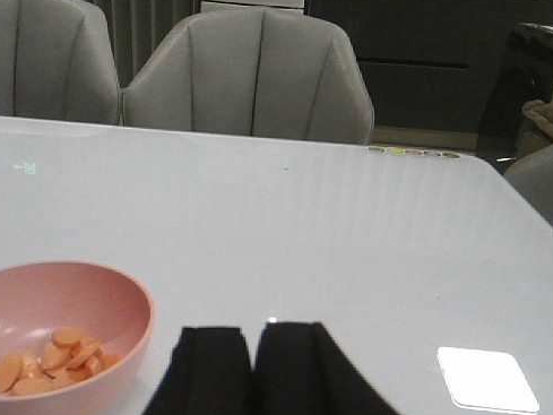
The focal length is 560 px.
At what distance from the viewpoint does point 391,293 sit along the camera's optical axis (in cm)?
50.2

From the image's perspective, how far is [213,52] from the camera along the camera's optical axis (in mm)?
1120

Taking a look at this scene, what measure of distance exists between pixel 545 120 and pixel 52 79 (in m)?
1.257

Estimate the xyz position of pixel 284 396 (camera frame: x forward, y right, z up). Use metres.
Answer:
(0.094, 0.001, -0.032)

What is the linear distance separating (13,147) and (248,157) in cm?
32.5

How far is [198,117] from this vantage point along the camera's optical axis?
1.130 m

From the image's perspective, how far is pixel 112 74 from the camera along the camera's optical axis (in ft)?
3.478

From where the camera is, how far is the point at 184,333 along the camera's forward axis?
0.116m

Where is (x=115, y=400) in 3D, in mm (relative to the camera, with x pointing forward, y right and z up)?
(350, -103, -124)

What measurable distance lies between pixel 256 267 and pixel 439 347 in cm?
17.3

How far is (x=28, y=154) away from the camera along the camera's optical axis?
733mm

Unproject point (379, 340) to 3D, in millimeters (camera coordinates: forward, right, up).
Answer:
(439, 80, -104)

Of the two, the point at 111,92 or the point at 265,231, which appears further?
the point at 111,92

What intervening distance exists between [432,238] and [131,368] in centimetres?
38.8

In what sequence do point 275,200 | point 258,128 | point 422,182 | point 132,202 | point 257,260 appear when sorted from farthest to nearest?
point 258,128, point 422,182, point 275,200, point 132,202, point 257,260

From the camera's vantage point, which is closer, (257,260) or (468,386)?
(468,386)

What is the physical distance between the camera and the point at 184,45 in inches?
43.47

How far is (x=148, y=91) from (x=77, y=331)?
0.757 metres

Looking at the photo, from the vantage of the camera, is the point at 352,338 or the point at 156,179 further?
the point at 156,179

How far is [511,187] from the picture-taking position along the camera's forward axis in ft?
2.525

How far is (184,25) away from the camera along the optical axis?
111.6cm

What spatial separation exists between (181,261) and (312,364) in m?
0.426

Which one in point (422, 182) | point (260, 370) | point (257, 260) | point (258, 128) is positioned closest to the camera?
point (260, 370)
